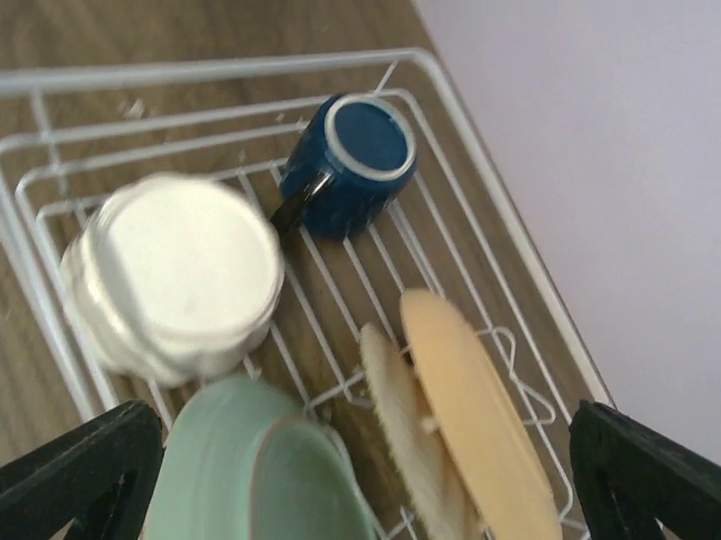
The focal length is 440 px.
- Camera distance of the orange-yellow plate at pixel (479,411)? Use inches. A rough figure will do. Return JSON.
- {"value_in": 9}
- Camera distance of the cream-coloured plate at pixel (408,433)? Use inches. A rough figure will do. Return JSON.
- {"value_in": 8}
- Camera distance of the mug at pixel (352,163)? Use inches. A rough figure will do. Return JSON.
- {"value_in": 12}
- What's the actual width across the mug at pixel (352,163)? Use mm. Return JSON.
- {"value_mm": 78}
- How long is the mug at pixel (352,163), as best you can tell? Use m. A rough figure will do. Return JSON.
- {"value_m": 0.11}
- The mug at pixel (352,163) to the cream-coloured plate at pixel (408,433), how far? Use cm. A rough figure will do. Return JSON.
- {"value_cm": 18}
